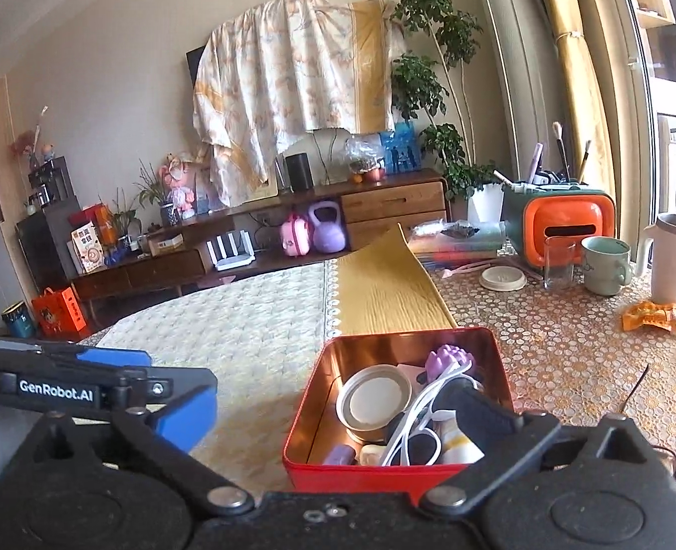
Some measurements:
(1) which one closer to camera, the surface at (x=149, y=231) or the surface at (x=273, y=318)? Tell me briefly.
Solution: The surface at (x=273, y=318) is in front.
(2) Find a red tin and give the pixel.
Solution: (x=396, y=472)
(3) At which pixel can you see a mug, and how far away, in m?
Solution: (x=605, y=265), 0.450 m
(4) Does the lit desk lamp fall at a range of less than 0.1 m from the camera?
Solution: This image doesn't seem to have a lit desk lamp in it.
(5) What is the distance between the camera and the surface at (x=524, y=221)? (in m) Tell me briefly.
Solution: Maybe 0.551 m.
